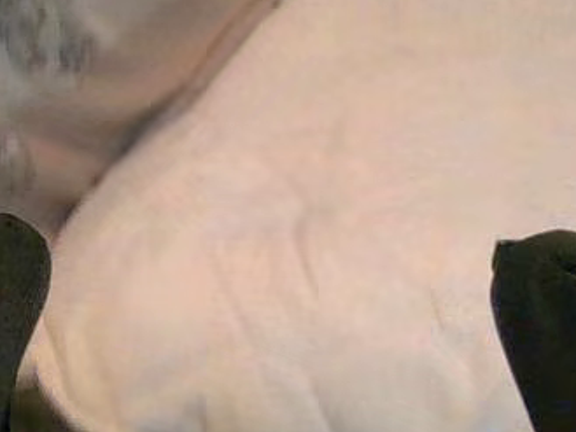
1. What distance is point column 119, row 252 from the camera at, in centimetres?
Approximately 47.7 centimetres.
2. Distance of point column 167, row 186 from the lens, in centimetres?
Its depth is about 53.9 centimetres.
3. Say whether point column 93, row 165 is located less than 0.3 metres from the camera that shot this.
No
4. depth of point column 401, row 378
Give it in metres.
About 0.393 metres.
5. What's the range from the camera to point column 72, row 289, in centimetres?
Maybe 45.1 centimetres.
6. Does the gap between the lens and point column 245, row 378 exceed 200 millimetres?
Yes
